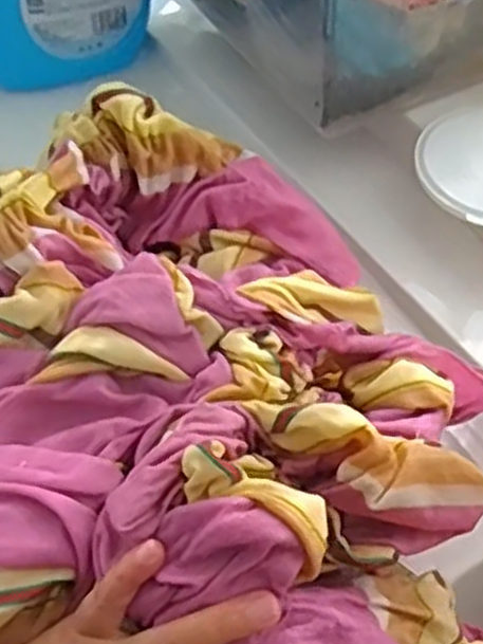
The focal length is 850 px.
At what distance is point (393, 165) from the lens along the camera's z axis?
2.153 feet

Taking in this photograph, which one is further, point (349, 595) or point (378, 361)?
point (378, 361)

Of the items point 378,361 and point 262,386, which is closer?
point 262,386

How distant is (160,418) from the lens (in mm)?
404

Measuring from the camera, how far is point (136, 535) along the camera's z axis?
0.35 metres

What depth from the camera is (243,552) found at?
0.34 meters

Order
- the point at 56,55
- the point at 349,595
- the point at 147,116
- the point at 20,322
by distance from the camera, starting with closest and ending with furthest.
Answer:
the point at 349,595, the point at 20,322, the point at 147,116, the point at 56,55

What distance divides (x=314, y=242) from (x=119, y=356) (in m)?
0.17

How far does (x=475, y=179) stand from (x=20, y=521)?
410 millimetres

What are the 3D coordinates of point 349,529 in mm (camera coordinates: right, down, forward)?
(51, 98, 389)

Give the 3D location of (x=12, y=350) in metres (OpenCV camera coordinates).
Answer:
(-0.115, 0.016, 0.447)

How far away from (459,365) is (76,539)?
23.2 centimetres

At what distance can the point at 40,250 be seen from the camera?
0.47 meters

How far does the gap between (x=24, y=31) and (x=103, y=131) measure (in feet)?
0.88

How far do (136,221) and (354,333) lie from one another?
0.591 feet

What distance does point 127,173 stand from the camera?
1.805 feet

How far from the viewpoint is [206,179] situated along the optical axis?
21.24 inches

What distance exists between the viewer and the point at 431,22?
65.5 cm

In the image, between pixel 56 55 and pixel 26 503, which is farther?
pixel 56 55

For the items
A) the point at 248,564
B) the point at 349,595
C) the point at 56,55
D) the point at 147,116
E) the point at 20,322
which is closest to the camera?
the point at 248,564

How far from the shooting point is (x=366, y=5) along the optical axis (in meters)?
0.57

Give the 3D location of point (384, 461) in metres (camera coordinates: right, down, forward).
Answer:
(0.063, 0.062, 0.366)

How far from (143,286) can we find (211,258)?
10.6 cm
